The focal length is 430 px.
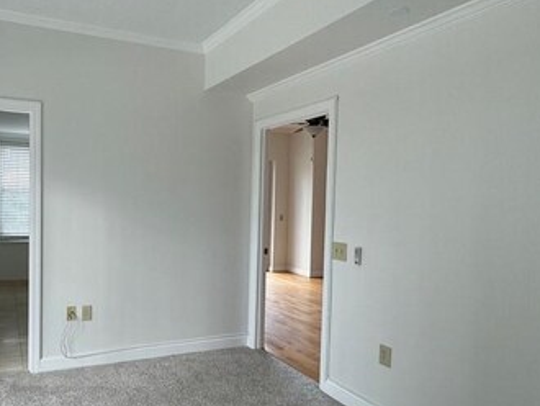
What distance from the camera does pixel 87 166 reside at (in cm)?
311

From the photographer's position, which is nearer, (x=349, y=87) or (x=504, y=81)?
(x=504, y=81)

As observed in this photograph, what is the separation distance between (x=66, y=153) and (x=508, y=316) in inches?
111

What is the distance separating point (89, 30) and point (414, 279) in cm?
278

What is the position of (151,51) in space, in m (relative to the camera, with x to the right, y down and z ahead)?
(-0.99, -1.22, 3.42)

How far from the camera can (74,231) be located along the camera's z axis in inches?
120

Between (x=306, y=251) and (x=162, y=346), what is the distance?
4748mm

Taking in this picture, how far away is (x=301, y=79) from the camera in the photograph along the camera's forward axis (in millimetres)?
3439

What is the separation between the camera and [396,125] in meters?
2.78

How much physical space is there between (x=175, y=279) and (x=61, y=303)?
3.15 feet

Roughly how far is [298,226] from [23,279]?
4.84m

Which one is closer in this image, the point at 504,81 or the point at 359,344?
the point at 504,81

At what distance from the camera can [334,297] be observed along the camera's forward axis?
3114 mm

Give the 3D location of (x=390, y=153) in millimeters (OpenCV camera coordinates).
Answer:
(655, -290, 2820)

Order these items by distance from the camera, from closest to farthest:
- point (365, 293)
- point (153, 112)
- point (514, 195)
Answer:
point (514, 195) → point (365, 293) → point (153, 112)

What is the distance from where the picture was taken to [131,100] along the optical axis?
10.9ft

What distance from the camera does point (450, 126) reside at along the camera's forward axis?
2520 millimetres

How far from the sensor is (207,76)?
12.0 ft

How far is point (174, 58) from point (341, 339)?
98.5 inches

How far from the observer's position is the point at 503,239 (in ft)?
7.53

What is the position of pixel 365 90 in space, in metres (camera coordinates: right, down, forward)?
(0.54, -0.70, 2.96)

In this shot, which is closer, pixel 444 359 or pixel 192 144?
pixel 444 359

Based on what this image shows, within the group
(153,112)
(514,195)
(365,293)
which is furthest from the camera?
(153,112)
